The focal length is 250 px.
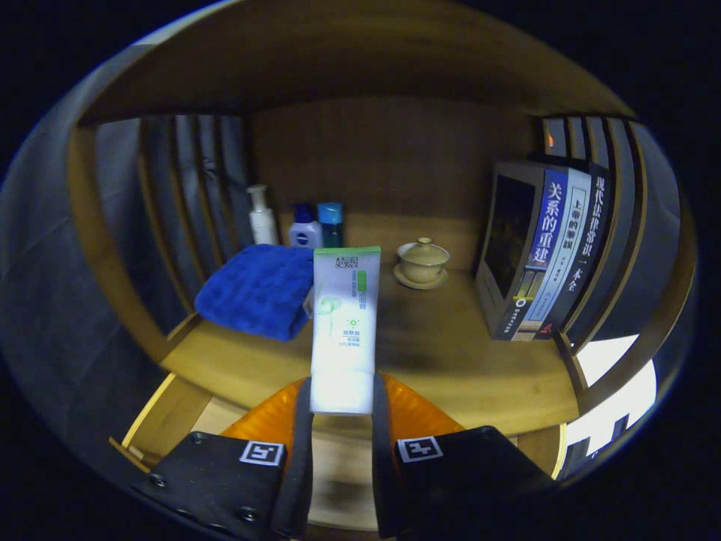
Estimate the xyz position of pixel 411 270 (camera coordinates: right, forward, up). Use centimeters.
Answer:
(8.3, 38.9, 0.0)

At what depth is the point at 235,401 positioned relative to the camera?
20.8 centimetres

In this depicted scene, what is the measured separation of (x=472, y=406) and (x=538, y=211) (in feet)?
0.776

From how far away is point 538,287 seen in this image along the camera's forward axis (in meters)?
0.229

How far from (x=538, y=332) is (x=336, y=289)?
0.302m

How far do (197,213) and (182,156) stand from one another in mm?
109

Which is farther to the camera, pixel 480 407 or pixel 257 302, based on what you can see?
pixel 257 302

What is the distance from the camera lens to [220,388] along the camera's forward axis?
22.0 centimetres

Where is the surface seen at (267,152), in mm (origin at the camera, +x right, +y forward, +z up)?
(-172, 397, 263)

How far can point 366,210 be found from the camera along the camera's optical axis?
17.12 inches

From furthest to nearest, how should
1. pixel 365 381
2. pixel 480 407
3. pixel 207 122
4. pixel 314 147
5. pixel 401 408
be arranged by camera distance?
pixel 314 147 > pixel 207 122 > pixel 480 407 > pixel 365 381 > pixel 401 408

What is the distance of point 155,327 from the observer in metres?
0.234

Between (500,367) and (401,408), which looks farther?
(500,367)

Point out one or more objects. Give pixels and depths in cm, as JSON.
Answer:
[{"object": "countertop", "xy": [455, 353], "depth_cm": 27.4}, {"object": "white tube", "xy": [344, 323], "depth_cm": 12.8}]

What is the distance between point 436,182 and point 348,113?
20.2cm

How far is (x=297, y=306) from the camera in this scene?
30.1 centimetres

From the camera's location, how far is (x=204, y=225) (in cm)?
33.0

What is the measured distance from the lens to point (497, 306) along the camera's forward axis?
0.294 meters
